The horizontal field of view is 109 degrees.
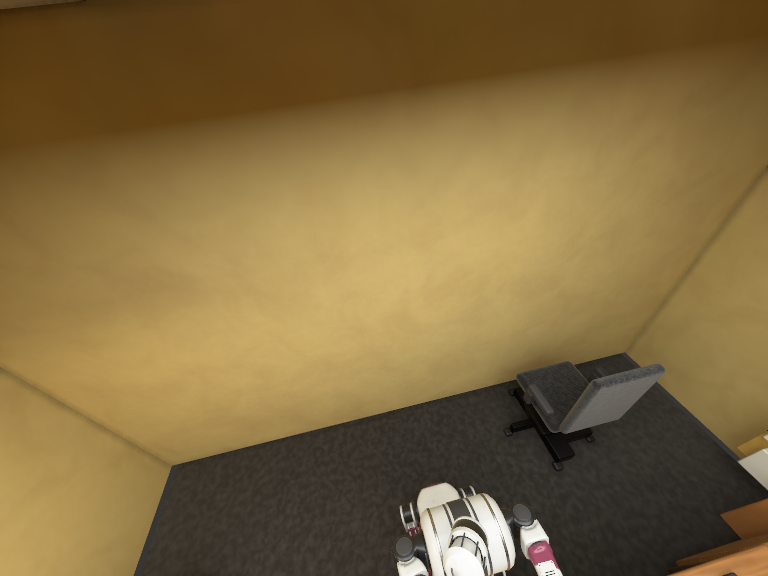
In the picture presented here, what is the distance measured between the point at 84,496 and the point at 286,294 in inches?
74.61

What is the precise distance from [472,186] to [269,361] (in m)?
1.684

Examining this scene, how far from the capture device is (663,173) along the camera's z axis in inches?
61.99

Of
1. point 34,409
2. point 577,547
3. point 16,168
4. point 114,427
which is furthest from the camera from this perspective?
point 114,427

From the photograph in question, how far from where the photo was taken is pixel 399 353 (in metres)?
2.135

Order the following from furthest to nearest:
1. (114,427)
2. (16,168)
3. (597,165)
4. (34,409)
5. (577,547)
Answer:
(114,427) → (577,547) → (34,409) → (597,165) → (16,168)

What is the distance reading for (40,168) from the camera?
3.299 feet

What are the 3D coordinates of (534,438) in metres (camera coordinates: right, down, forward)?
(1.300, 1.300, 2.371)

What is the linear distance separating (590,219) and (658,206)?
0.472 metres

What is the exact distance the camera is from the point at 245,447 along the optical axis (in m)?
2.557

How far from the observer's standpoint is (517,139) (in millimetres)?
1287

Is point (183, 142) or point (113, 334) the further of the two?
point (113, 334)

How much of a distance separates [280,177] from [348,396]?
1.851 metres

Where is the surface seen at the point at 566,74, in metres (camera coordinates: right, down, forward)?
(0.771, -0.901, 1.159)

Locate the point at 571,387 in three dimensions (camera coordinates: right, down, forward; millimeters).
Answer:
(1442, 765, 2110)

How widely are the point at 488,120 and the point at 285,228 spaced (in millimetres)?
1048

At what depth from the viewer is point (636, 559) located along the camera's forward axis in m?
1.778

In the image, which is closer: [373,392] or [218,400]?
[218,400]

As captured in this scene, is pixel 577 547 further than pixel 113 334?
Yes

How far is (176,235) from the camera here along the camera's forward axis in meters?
1.249

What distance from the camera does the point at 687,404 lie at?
241.4 cm

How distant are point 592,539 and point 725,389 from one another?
1558mm

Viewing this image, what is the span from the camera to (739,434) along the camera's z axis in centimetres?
209.8
